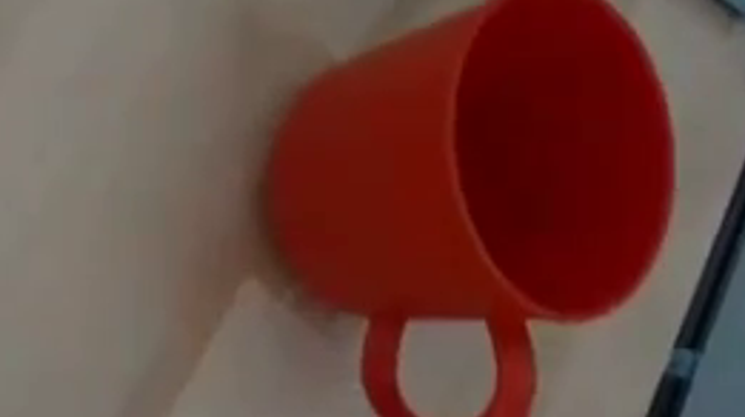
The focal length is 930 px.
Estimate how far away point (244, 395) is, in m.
0.288
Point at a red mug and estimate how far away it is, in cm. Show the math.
Location: (515, 212)
Edge pixels: (327, 298), (672, 141)
Span in the image = sqrt((672 - 327)**2 + (298 - 141)**2) = 379 px
Real span ~ 10.7 cm
Depth = focal length * real span / span in the image = 930 * 10.7 / 379 = 26.3 cm
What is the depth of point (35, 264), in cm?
25.3
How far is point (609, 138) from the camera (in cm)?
26.5
